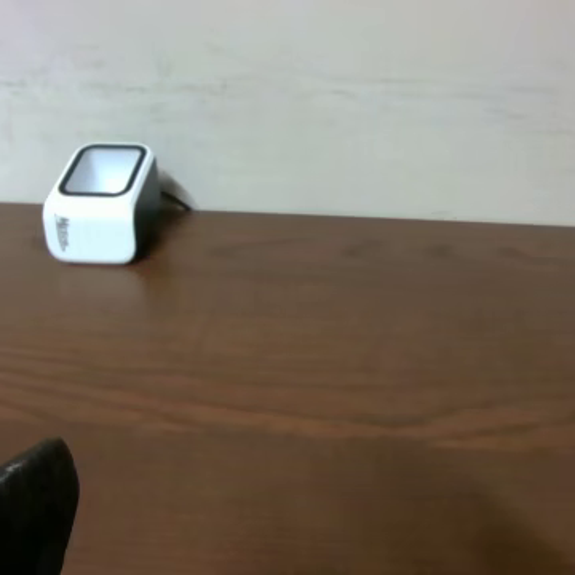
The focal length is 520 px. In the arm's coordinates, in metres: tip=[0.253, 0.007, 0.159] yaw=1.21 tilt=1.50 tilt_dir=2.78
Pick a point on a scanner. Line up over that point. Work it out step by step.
Scanner: pixel (101, 205)
Spot straight below the gripper: below the image
Gap right in the image: about -0.207 m
Gap up in the image: about 0.384 m
Image right, in the arm's axes = (cos(yaw), sin(yaw)) = (cos(1.21), sin(1.21)) = (0.353, 0.936)
Image up, in the arm's axes = (-sin(yaw), cos(yaw)) = (-0.936, 0.353)
Move = gap right * image right + gap up * image up = -0.207 * (0.353, 0.936) + 0.384 * (-0.936, 0.353) = (-0.432, -0.058) m
New position = tip + move = (0.253, 0.007) + (-0.432, -0.058) = (-0.179, -0.051) m
Length of the move = sqrt((-0.432)^2 + (-0.058)^2) = 0.436 m
Lined up already (within 0.02 m)? 0.436 >= 0.02, so no
